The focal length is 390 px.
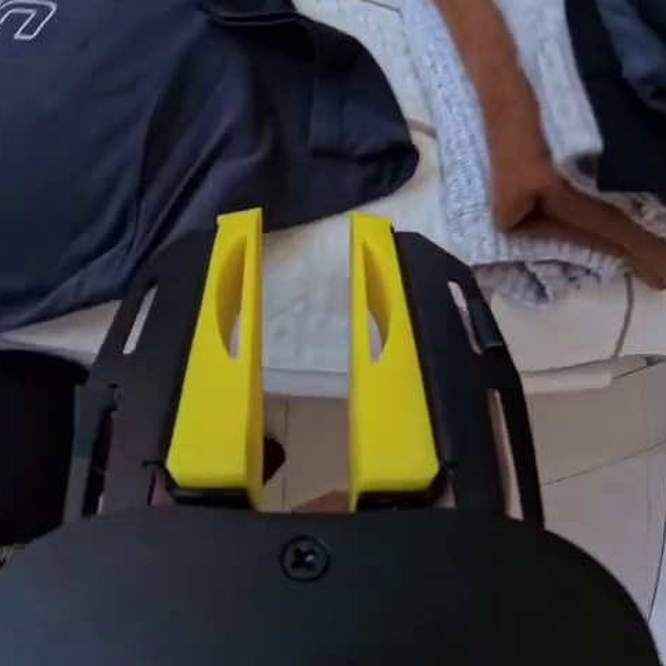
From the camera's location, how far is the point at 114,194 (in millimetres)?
174

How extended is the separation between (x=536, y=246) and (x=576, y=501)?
1191mm

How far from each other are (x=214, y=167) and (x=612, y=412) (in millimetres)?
1451

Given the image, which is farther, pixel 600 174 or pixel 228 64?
pixel 228 64

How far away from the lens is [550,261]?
23.0cm

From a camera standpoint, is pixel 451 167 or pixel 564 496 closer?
pixel 451 167

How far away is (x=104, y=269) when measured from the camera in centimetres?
17.2

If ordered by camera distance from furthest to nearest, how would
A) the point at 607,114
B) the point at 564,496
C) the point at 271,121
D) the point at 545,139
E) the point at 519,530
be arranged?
the point at 564,496, the point at 271,121, the point at 545,139, the point at 607,114, the point at 519,530

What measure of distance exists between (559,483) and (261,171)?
4.005ft

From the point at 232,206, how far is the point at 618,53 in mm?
207

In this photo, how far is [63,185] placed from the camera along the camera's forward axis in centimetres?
16.6

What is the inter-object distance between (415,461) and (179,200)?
0.17 metres

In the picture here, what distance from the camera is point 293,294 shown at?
21.2cm

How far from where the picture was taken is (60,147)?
0.17 metres

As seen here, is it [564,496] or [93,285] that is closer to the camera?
[93,285]

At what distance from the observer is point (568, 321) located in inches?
10.78

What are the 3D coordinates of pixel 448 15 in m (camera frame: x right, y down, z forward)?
(0.091, -0.229, 0.217)

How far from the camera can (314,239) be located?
21.3cm

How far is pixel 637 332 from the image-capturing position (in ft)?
1.03

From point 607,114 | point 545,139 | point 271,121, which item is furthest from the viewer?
point 271,121

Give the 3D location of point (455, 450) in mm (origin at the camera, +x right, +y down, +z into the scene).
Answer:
(22, 22, 68)

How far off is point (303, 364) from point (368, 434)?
0.16m

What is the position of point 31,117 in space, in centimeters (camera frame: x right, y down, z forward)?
(-17.8, -11.9, 16.0)
